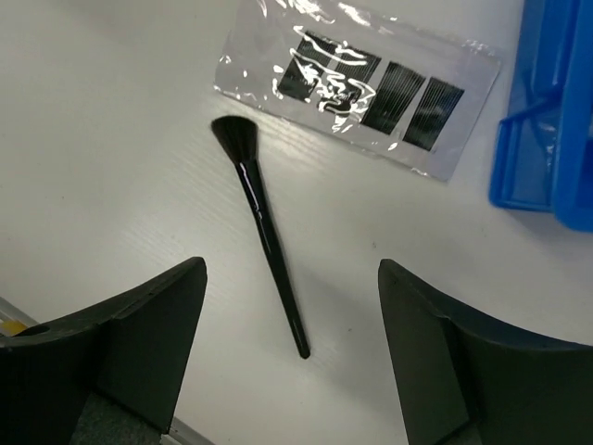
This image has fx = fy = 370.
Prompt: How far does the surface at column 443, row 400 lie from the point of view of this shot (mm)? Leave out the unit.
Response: 79

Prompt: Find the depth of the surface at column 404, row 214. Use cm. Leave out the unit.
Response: 24.3

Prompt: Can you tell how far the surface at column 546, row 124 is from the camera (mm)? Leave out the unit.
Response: 176

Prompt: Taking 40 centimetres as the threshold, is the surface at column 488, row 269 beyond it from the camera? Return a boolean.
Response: false

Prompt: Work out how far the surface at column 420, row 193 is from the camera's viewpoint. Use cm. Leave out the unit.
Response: 24.1

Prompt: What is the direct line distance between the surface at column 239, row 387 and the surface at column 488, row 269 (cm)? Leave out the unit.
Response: 19.6

